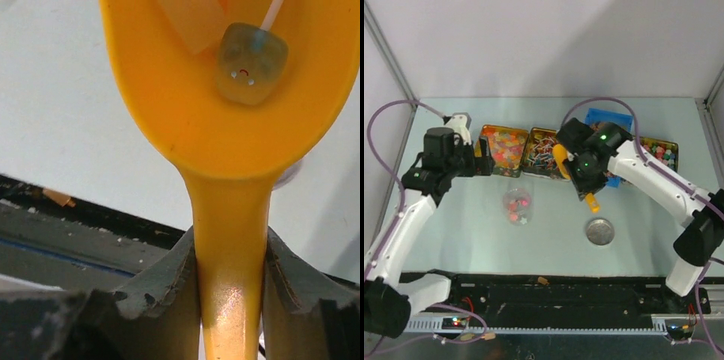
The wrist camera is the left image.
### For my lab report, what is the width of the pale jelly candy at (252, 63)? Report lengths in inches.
0.7 inches or so.

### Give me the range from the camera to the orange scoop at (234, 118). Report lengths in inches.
I'd estimate 3.8 inches.

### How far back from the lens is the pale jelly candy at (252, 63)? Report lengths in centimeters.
8.8 centimeters.

